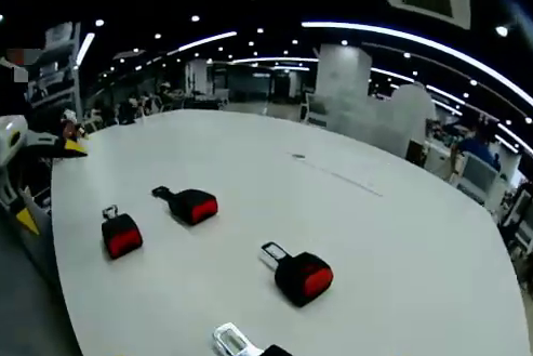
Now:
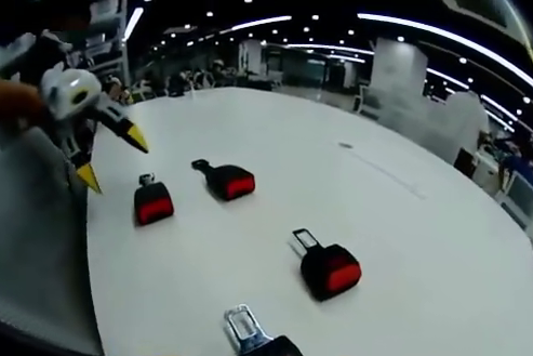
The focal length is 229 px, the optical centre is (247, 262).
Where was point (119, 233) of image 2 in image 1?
[92, 269]
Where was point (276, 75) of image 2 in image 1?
[222, 92]
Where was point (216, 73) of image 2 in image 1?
[164, 96]
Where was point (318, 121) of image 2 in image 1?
[268, 135]
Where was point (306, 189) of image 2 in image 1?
[267, 204]
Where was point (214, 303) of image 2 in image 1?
[198, 325]
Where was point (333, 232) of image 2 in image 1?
[299, 241]
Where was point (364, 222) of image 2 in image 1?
[327, 227]
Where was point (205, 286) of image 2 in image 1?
[187, 310]
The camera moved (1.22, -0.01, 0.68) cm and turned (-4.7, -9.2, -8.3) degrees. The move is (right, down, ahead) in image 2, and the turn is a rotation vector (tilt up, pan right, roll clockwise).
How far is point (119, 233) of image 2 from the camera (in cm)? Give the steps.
Match in image 1: (92, 269)
Lens distortion: too large to triangulate
Depth by eye ≈ 26.7 cm
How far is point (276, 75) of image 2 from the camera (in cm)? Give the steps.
Match in image 1: (222, 92)
Lens distortion: too large to triangulate
Depth by eye ≈ 402.4 cm
